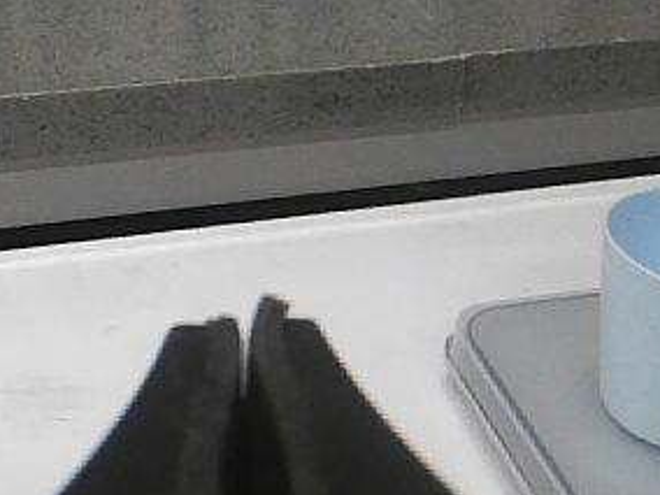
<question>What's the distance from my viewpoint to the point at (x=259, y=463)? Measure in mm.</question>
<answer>Looks like 108 mm.</answer>
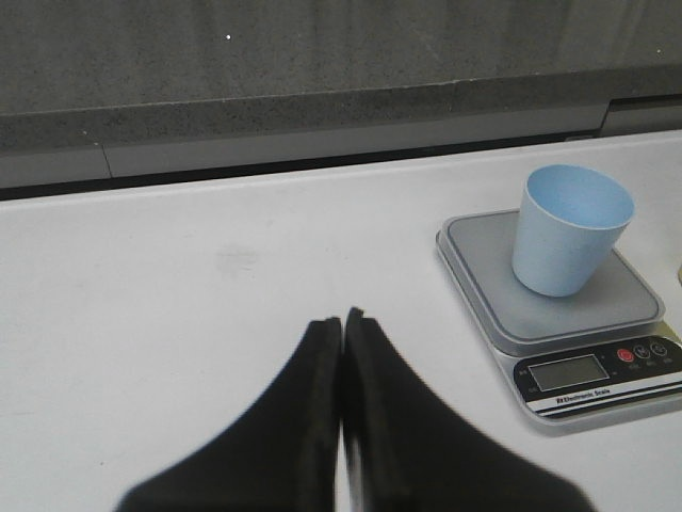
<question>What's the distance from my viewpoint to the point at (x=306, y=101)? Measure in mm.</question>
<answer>Looks like 544 mm.</answer>
